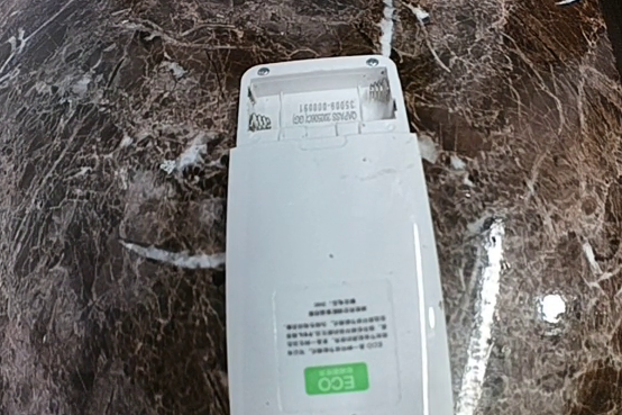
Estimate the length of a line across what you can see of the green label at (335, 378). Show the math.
Actual span ≈ 1.4 cm
Opposite edges: (306, 381), (367, 376)
Span in pixels = √((367 - 306)² + (381 - 376)²) = 61 px
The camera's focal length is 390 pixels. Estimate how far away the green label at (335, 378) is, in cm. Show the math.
Distance from the camera = focal length · actual span / span in pixels = 390 · 1.4 / 61 = 9.0 cm
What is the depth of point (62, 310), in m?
0.108
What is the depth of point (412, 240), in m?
0.096
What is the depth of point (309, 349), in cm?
8.8
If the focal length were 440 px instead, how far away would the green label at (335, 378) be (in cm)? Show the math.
Distance from the camera = focal length · actual span / span in pixels = 440 · 1.4 / 61 = 10.1 cm
